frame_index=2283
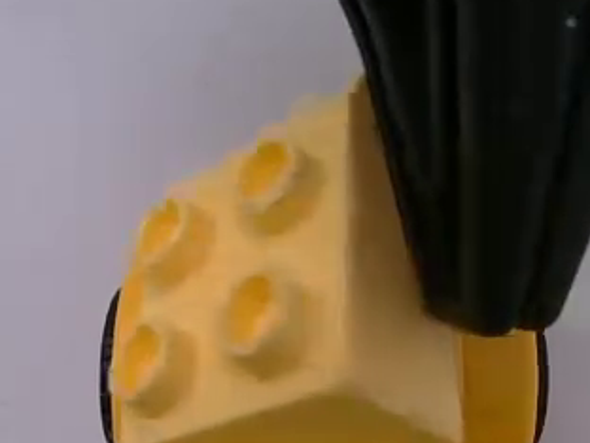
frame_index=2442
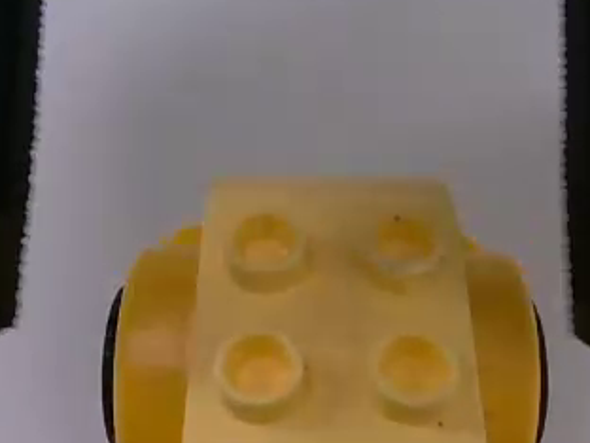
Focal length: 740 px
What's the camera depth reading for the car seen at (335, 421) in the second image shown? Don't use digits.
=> Seventy-eight millimetres
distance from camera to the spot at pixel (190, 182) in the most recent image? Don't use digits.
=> One hundred fifty-six millimetres
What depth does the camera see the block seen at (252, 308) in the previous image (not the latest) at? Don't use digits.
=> Seventy millimetres
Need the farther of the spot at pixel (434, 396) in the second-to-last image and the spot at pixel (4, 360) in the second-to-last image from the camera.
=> The spot at pixel (4, 360) in the second-to-last image
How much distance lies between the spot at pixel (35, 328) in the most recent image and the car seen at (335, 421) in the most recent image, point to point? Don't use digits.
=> Seventy-seven millimetres
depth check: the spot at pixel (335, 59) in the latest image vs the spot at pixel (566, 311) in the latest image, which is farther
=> The spot at pixel (335, 59) in the latest image
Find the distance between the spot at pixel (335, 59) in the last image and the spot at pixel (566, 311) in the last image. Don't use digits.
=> Eighty millimetres
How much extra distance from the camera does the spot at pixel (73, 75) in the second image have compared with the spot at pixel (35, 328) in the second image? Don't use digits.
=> Forty-two millimetres
